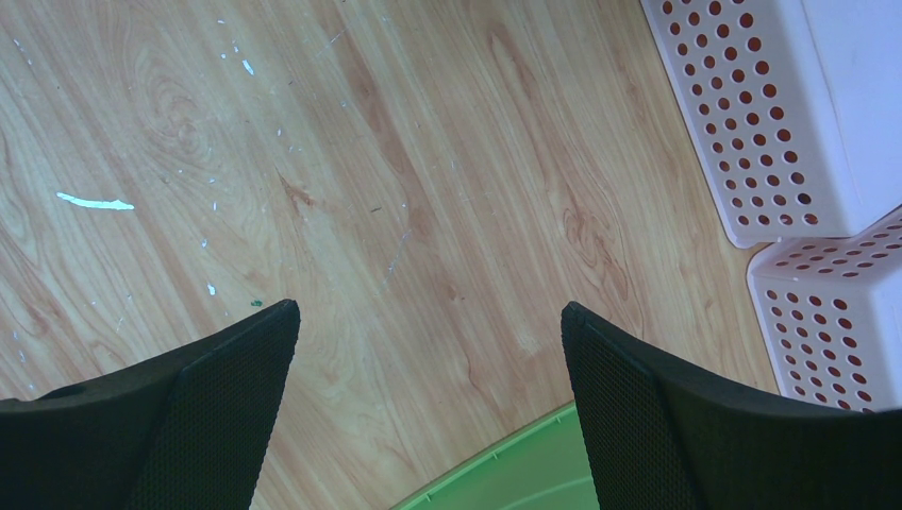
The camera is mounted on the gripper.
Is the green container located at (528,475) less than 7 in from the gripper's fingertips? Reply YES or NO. NO
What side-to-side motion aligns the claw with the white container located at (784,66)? Roughly 0.202 m right.
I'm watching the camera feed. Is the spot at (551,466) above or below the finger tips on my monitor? The spot at (551,466) appears below the finger tips in the photo.
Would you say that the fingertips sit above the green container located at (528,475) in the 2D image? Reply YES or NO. YES.
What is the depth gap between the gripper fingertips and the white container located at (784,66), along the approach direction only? Estimated 0.172 m.
